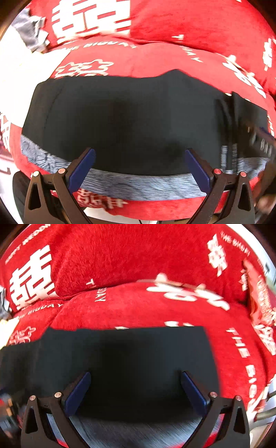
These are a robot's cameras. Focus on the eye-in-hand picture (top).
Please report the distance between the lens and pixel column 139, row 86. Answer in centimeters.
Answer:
16.4
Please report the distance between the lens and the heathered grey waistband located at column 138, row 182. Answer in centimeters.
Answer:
11.0
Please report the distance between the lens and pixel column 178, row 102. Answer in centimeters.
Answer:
14.9
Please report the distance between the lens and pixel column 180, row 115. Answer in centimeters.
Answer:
14.2
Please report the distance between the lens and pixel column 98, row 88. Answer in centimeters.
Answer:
15.7
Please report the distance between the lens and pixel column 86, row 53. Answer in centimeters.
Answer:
24.7
